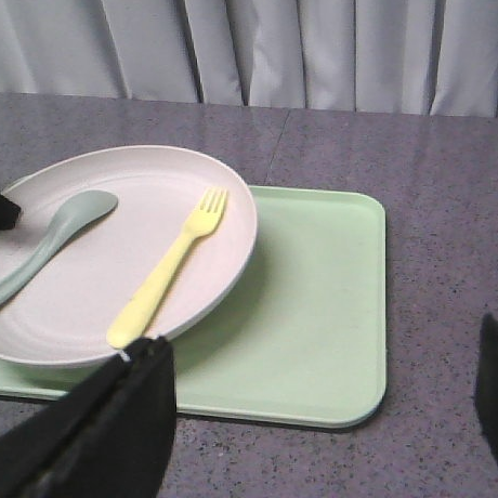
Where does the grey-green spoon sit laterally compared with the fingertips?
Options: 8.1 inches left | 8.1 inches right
8.1 inches left
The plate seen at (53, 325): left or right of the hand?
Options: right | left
left
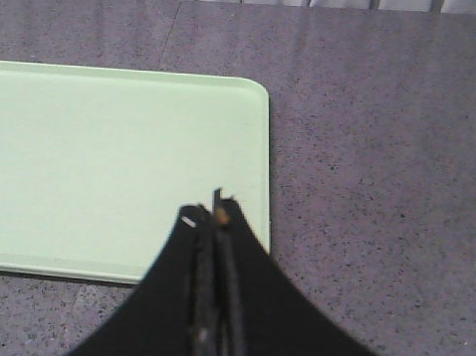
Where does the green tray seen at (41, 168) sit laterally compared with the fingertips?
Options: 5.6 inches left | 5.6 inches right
5.6 inches left
